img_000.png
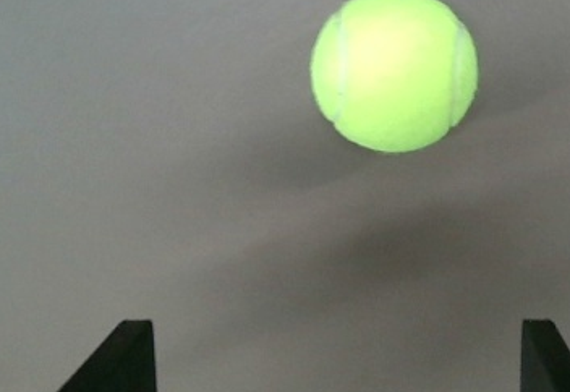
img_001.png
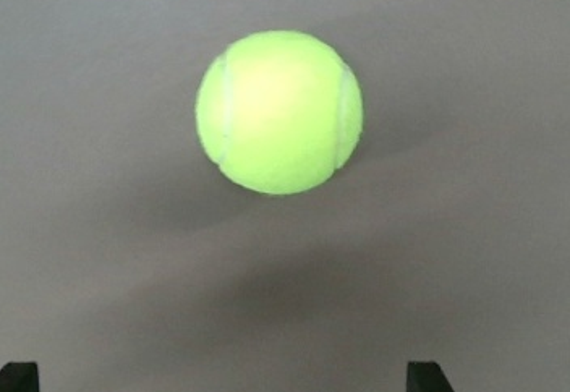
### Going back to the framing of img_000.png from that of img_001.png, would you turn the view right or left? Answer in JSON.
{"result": "left"}

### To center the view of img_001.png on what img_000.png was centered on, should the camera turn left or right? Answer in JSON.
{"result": "left"}

